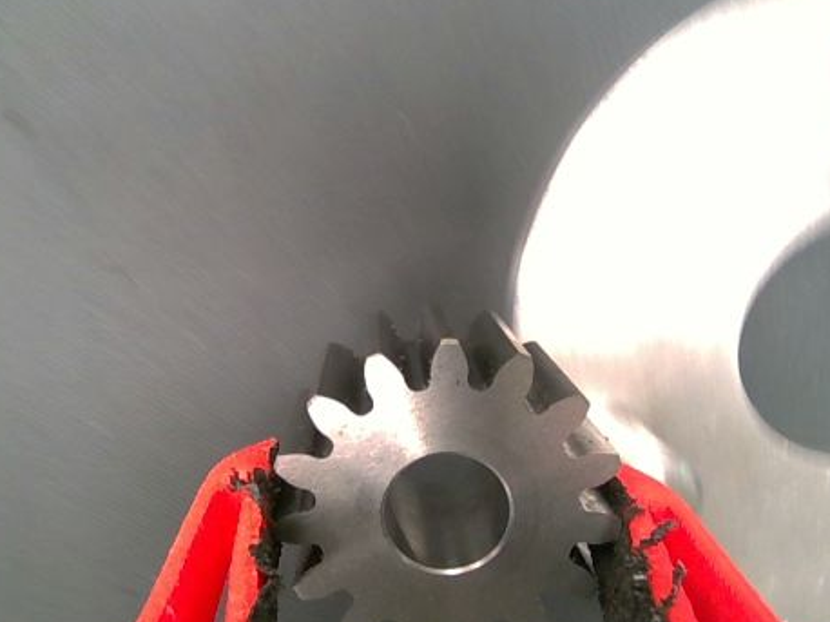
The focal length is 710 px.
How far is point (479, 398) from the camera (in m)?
0.080
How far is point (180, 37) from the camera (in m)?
0.131
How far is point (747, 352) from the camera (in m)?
0.146
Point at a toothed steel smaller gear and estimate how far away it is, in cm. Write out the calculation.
Position in the image: (511, 466)
Endpoints: (311, 494), (599, 484)
Size in pixels = sqrt((599 - 311)^2 + (494 - 484)^2) = 288 px
Real size: about 3.3 cm
Distance = focal length * real size / size in pixels = 710 * 3.3 / 288 = 8.1 cm
